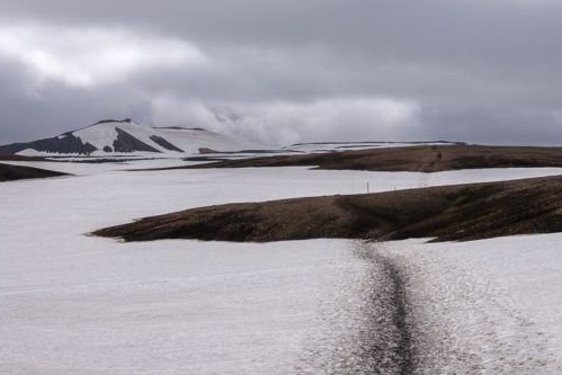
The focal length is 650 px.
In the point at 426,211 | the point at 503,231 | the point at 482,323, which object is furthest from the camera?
the point at 426,211

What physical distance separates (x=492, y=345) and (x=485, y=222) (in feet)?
102

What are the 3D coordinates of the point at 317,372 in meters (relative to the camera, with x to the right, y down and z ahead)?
(1.05, 5.15, 18.26)

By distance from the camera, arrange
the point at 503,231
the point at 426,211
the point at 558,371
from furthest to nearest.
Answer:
the point at 426,211 > the point at 503,231 > the point at 558,371

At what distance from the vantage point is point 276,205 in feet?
215

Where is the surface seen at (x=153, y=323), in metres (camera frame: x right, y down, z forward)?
(-4.80, 5.25, 25.93)

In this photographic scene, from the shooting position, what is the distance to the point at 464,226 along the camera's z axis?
4952 centimetres

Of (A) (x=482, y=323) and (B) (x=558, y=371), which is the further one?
(A) (x=482, y=323)

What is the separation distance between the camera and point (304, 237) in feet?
180

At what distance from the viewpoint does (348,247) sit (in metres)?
46.9

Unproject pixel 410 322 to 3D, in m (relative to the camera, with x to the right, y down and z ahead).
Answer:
(4.79, 4.97, 23.64)

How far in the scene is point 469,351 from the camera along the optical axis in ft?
63.0

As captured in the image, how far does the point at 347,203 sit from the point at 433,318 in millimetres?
39291

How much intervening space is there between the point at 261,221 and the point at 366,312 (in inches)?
1385

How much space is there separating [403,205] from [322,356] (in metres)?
43.8

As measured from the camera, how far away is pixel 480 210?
54670 mm

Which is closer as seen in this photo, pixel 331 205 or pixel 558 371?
pixel 558 371

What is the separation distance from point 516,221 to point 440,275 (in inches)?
704

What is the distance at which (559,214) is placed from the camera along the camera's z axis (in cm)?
4575

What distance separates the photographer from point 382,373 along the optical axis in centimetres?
1804

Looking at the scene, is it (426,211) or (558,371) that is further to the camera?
(426,211)

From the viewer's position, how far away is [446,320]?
23337 mm

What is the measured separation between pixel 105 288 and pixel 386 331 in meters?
17.5
